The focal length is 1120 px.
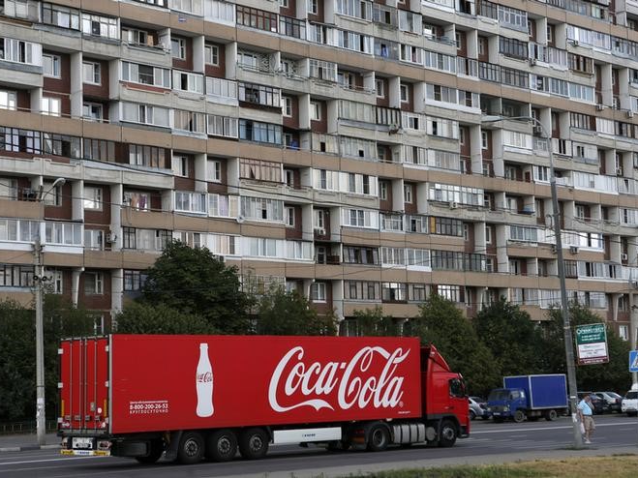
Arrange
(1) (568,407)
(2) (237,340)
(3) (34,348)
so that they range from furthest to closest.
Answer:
(1) (568,407) > (3) (34,348) > (2) (237,340)

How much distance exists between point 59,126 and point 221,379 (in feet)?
121

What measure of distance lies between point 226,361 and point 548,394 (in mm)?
38713

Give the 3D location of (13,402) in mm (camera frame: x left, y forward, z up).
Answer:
(16525, 60516, -8812)

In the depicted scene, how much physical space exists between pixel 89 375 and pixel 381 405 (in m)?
10.8

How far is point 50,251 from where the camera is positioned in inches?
2605

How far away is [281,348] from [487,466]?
397 inches

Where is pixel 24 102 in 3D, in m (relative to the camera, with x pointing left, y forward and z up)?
(17.71, 67.42, 8.24)

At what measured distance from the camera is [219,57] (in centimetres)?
7784

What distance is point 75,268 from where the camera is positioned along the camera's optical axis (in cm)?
6793

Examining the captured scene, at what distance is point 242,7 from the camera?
7854 centimetres

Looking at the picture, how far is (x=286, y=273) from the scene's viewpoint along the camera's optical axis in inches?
3083

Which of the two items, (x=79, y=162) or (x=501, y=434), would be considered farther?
(x=79, y=162)

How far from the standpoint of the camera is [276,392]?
3553 cm

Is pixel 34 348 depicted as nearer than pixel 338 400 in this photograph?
No

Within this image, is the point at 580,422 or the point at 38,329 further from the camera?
the point at 38,329

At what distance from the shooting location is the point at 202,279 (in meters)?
69.7

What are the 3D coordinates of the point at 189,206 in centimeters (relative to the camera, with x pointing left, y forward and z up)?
(853, 7371, 213)

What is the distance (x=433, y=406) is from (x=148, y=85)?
38.6 meters

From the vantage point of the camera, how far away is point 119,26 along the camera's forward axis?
71.3 meters

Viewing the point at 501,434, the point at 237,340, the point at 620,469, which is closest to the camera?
the point at 620,469

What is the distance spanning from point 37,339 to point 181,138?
26.2 meters

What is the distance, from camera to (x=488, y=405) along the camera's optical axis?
69300 millimetres
